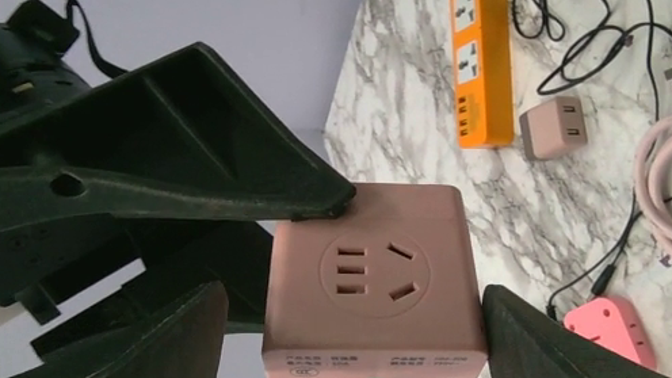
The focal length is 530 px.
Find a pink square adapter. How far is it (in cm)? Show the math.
Pixel: (374, 329)
Edge pixels: (266, 323), (481, 323)
Size in pixels = 481 - 266 = 215 px
Actual size ~ 5.6 cm
Distance = focal length * actual size / size in pixels = 530 * 5.6 / 215 = 13.8 cm
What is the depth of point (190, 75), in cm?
17.8
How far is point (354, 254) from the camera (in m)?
0.152
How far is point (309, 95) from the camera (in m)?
0.978
